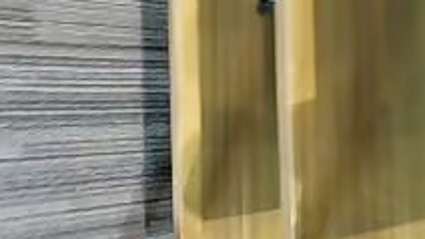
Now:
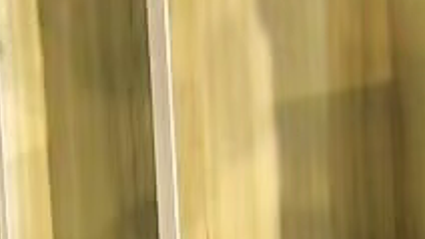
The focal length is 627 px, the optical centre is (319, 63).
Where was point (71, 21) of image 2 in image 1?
out of view
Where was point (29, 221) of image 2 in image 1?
[289, 5]
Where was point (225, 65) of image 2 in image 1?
out of view
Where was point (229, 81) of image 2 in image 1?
out of view
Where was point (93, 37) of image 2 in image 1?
out of view
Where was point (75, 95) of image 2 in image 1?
out of view
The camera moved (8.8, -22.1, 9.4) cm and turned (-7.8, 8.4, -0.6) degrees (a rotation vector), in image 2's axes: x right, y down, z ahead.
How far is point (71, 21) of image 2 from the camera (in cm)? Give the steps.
Same point in image 1: out of view, so can't triangulate
Depth ≈ 41.6 cm
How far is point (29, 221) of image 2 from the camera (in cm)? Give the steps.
Same point in image 1: (289, 5)
Lens distortion: small
Corrected for the turn = (289, 5) rotated by (7.8, -8.4, 0.6) degrees = (195, -86)
Disparity in y = -86 − 221 = -307 px
Pixels from centre = -86 − 63 = -149 px
Depth = (focal length × move down − pixels from centre × move ahead) ÷ disparity = (627 × (-22.1) − (-149) × 9.4) ÷ (-307) = (-13856.7 − (-1400.6)) ÷ (-307) = -12456.1 ÷ (-307) = 40.6 cm
